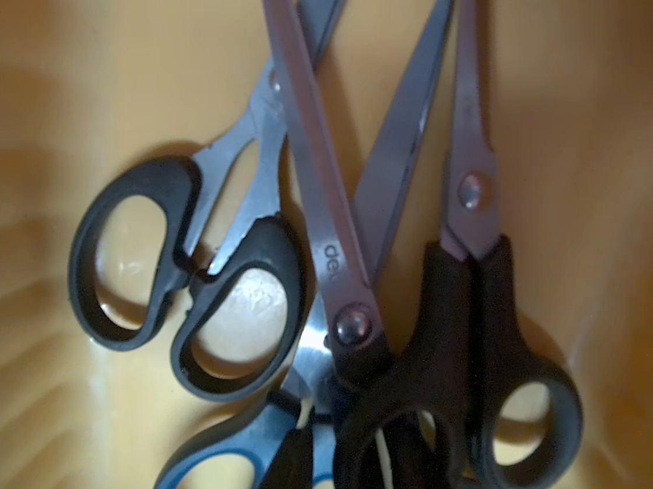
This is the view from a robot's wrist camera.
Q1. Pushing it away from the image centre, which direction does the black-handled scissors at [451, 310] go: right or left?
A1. right

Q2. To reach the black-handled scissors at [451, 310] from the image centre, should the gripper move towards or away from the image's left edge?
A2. away from

